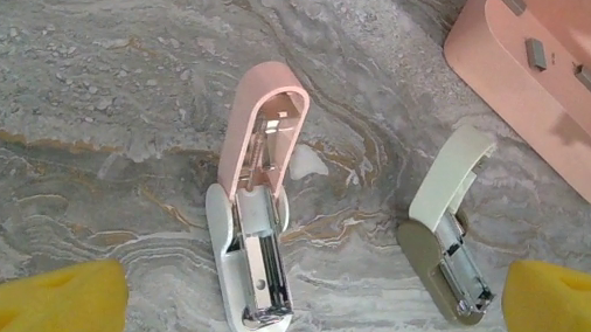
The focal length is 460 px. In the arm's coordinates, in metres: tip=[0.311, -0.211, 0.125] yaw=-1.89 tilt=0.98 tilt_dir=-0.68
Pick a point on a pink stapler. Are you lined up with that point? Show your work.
Pink stapler: pixel (247, 206)
Where the gripper would land, going straight down: (185, 307)
Gap right in the image ≈ 0.016 m
Gap up in the image ≈ 0.038 m
Image right, in the arm's axes = (cos(yaw), sin(yaw)) = (cos(-1.89), sin(-1.89)) = (-0.314, -0.949)
Image up, in the arm's axes = (-sin(yaw), cos(yaw)) = (0.949, -0.314)
Move = gap right × image right + gap up × image up = 0.016 × (-0.314, -0.949) + 0.038 × (0.949, -0.314) = (0.031, -0.027) m
Target = tip + move = (0.311, -0.211) + (0.031, -0.027) = (0.342, -0.238) m
Distance to move = √(0.031² + (-0.027)²) = 0.041 m
Lined up (within 0.02 m)? 0.041 ≥ 0.02, so no
